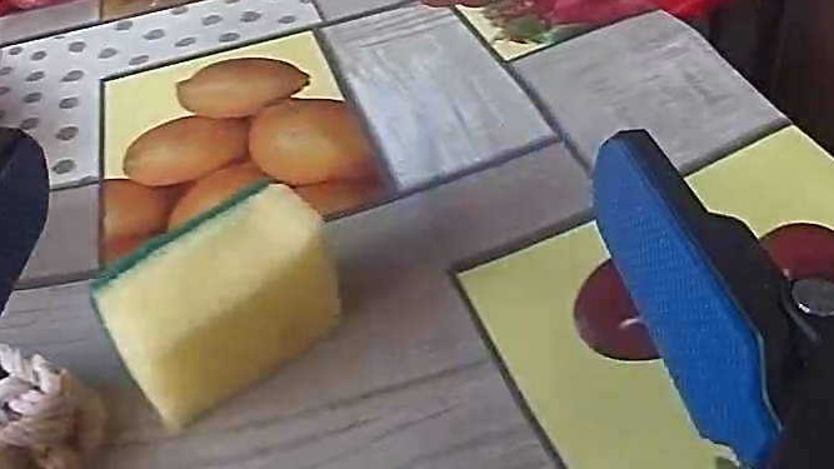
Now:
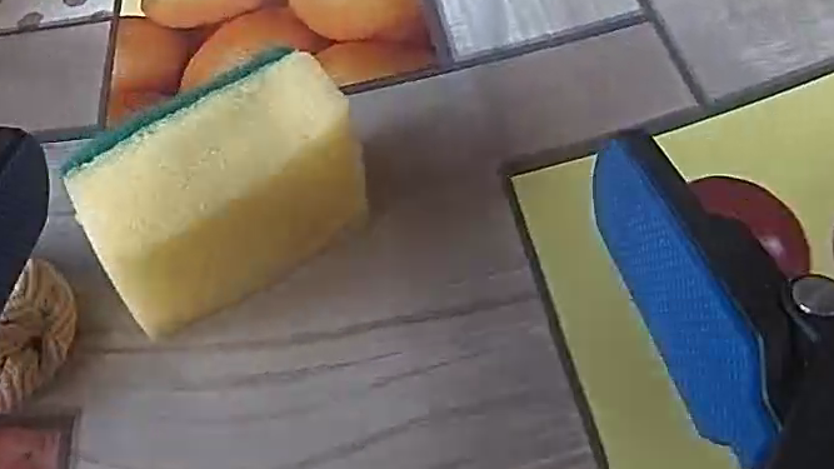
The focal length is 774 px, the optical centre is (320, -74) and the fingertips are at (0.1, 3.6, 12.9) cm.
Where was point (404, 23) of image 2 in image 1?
[354, 166]
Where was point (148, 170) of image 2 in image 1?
[164, 281]
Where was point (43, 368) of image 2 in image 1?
[80, 461]
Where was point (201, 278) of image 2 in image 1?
[212, 370]
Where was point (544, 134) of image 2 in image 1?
[480, 239]
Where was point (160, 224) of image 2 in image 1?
[177, 323]
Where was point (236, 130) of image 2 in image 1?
[233, 245]
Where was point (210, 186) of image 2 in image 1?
[216, 290]
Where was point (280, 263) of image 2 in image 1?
[275, 357]
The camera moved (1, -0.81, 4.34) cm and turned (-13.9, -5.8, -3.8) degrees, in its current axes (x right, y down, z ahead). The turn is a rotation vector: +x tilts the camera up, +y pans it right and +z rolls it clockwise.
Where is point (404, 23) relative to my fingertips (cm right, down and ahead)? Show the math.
In image 1: (354, 166)
Lens distortion: too large to triangulate
Estimated depth ≈ 22.0 cm
Right of the camera = (x - centre x) · depth / focal length = (404 - 320) · 22.0 / 774 = 2.4 cm
Down from the camera = (y - centre y) · depth / focal length = (23 - (-74)) · 22.0 / 774 = 2.8 cm
Offset = (right, down, depth) - fingertips = (2.4, 2.8, 22.0) - (0.1, 3.6, 12.9) = (2.3, -0.8, 9.1) cm
Is that point where the fingertips would close? no
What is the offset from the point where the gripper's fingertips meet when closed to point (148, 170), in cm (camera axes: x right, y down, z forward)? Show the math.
In image 1: (164, 281)
Lens distortion: too large to triangulate
Estimated depth ≈ 14.1 cm
Right of the camera ≈ -3.3 cm
Down from the camera ≈ 4.7 cm
Offset = (right, down, depth) - fingertips = (-3.3, 4.7, 14.1) - (0.1, 3.6, 12.9) = (-3.4, 1.1, 1.2) cm
Is that point where the fingertips would close? maybe
